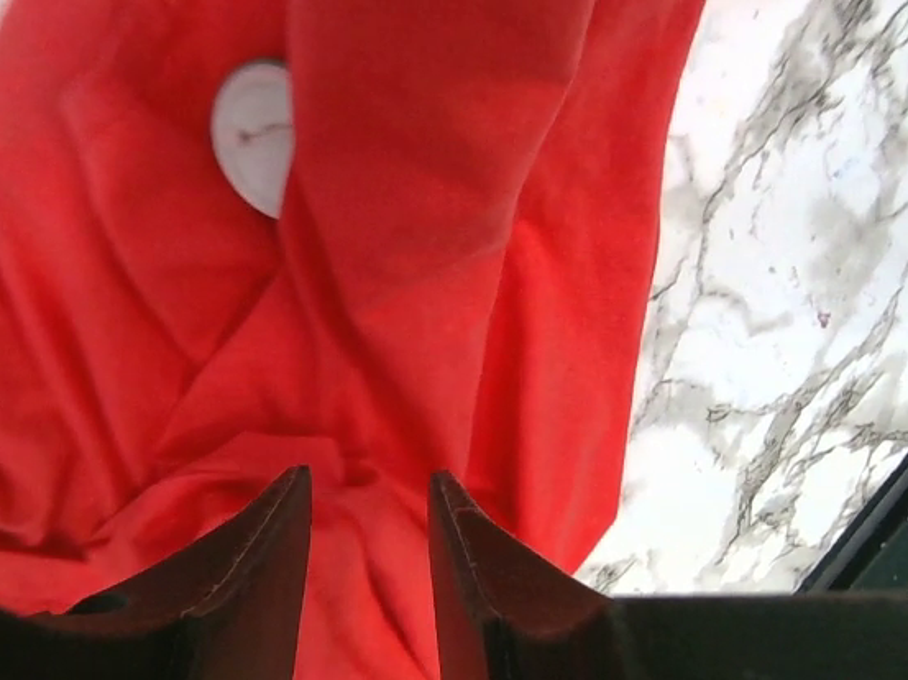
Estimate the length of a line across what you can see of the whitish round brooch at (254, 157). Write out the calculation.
Actual size ≈ 3.9 cm
Edges: (246, 64), (260, 211)
Apparent size = √((260 - 246)² + (211 - 64)²) = 148 px
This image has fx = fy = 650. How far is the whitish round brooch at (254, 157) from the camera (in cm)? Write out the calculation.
Depth = focal length · actual size / apparent size = 650 · 3.9 / 148 = 17.1 cm
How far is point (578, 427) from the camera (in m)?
0.247
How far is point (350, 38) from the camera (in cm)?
14.9
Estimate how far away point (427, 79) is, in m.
0.152
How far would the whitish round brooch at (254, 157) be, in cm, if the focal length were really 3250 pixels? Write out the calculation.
Depth = focal length · actual size / apparent size = 3250 · 3.9 / 148 = 85.6 cm
